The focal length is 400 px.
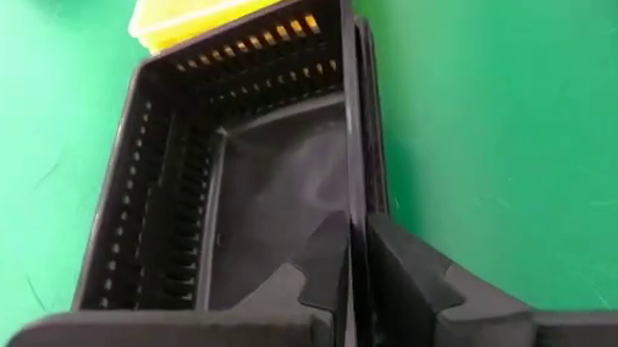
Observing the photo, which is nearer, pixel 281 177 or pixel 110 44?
pixel 281 177

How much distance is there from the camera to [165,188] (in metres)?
0.18

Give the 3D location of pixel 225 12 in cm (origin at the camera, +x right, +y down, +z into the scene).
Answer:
(-4.2, -8.0, 19.7)

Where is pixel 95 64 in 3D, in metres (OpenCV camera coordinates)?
(-0.181, -0.093, 0.337)

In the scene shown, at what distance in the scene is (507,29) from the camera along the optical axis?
8.45 inches

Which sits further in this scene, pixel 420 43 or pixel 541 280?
pixel 420 43

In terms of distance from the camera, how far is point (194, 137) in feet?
0.67

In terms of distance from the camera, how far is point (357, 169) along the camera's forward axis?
11.1 centimetres

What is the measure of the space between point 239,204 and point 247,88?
0.191 feet

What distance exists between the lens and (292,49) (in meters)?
0.18

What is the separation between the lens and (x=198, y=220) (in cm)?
19.5

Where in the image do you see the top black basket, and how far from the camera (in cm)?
[242, 172], 20.4 cm

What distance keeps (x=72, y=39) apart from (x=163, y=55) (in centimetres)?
24.4

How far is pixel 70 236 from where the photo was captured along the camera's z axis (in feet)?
0.86

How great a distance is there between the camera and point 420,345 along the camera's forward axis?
0.209ft

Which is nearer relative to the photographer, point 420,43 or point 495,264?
point 495,264

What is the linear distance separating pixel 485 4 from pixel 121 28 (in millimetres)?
295

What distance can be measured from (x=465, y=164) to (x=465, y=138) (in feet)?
0.05
